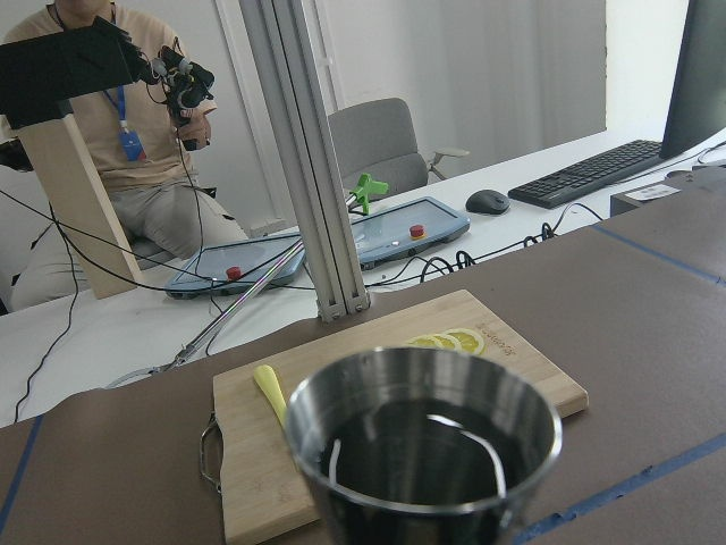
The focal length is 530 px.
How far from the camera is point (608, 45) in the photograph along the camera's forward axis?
2.14 metres

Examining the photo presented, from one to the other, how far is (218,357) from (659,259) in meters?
0.58

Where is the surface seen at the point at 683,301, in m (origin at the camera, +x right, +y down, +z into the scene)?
(0.357, 0.029, 0.587)

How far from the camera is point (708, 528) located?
35.5cm

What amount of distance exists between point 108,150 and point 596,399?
150.8 centimetres

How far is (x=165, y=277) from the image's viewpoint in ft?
4.08

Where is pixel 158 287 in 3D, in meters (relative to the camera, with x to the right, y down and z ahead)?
(-0.465, 0.028, 1.196)

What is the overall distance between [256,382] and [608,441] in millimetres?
349

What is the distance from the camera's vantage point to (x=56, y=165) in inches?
42.93

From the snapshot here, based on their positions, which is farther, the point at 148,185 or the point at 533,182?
the point at 148,185

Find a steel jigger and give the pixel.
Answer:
(422, 442)

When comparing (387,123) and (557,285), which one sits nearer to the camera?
(557,285)

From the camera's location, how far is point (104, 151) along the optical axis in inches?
60.63

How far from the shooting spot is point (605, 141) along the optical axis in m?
1.52

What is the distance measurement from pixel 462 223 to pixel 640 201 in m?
0.33

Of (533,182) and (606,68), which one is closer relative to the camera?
(533,182)

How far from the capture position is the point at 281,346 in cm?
66.4

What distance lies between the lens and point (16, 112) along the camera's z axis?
103.3 centimetres
